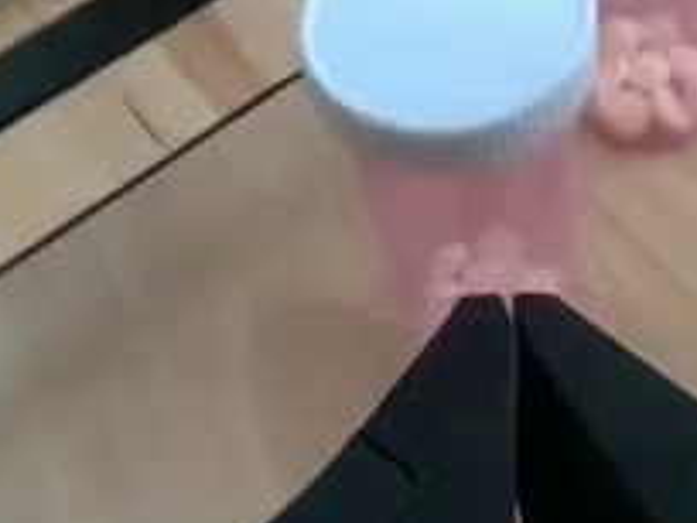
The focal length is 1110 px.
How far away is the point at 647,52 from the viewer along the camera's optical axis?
14.7cm

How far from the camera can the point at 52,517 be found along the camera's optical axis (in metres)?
0.14

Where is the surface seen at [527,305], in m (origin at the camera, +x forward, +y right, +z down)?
(0.104, 0.017, 0.004)

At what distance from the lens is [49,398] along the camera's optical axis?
152 mm

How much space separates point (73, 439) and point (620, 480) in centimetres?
9.5

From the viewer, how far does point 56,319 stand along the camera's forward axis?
0.16 meters

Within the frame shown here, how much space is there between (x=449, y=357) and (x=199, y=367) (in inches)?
2.61

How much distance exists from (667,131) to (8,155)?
0.26m

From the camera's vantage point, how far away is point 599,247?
14.8 cm

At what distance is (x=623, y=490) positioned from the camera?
0.224ft

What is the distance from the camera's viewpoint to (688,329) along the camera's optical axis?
14.0cm

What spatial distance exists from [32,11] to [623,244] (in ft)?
0.99

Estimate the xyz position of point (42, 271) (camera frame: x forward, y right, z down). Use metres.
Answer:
(0.162, -0.043, 0.001)

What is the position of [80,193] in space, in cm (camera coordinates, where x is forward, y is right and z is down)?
(35.2, -8.3, -2.2)

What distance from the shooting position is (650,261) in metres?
0.15

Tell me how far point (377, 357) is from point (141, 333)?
0.03 meters

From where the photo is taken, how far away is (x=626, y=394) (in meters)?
0.08
